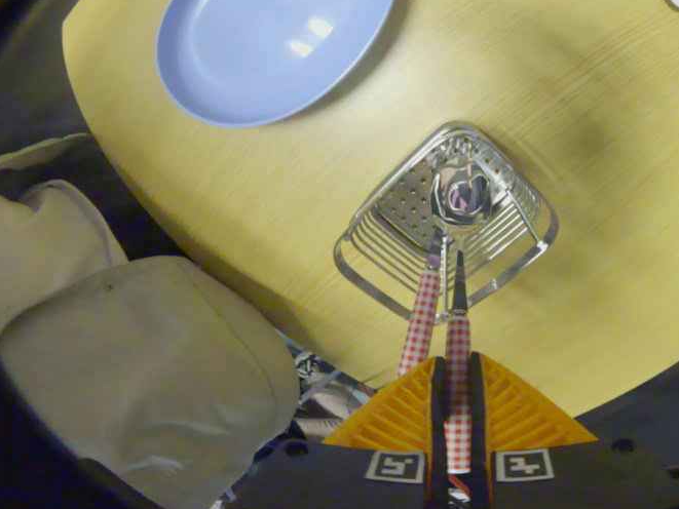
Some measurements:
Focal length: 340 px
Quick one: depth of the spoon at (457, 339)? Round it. Approx. 14 cm.
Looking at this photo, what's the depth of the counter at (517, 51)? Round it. Approx. 16 cm.
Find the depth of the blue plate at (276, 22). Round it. Approx. 20 cm.
